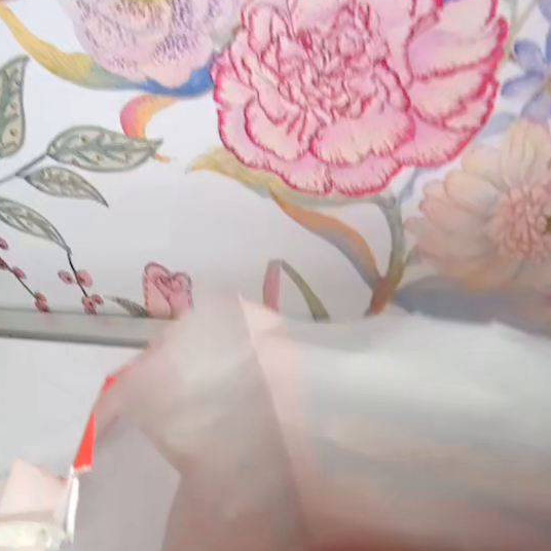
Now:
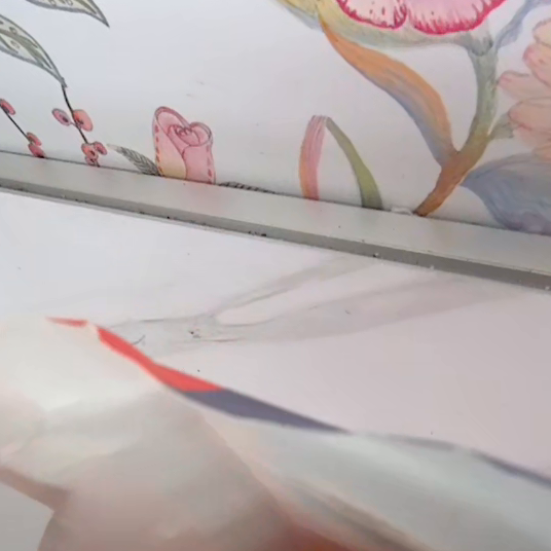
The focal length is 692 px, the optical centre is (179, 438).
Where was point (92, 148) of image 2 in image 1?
[90, 300]
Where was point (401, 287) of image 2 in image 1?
hidden
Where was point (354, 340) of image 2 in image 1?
hidden
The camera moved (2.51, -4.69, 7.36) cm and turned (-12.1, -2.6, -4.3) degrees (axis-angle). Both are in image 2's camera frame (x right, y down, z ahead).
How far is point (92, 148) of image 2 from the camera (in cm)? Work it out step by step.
In image 1: (90, 300)
Lens distortion: small, but non-square pixels can throw off triangulation
Depth by eye ≈ 49.4 cm
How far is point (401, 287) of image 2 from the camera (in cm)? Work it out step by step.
In image 1: hidden, so can't triangulate
Depth by eye ≈ 36.5 cm
